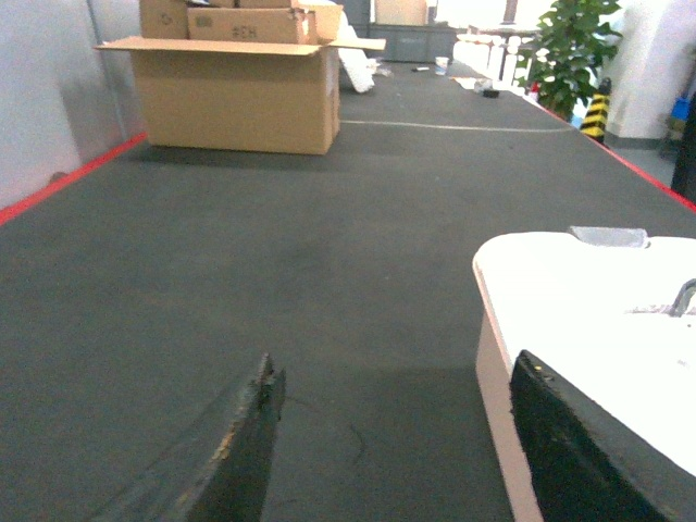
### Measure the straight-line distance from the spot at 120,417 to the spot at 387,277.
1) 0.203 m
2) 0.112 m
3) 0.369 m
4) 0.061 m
3

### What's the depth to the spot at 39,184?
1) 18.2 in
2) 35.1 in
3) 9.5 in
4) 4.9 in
2

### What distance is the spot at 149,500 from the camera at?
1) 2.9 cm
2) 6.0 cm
2

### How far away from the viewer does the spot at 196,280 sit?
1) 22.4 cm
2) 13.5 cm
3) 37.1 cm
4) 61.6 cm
4

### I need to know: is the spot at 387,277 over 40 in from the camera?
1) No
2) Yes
1

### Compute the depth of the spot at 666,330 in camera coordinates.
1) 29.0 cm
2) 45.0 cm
1

